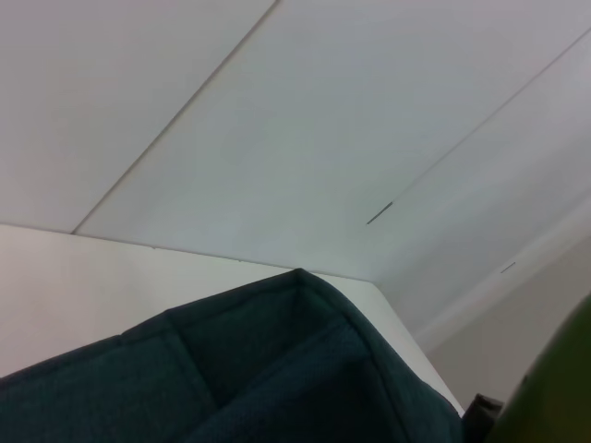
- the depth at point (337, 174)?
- Approximately 576 millimetres
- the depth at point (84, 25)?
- Approximately 313 millimetres
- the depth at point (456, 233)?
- Approximately 915 millimetres
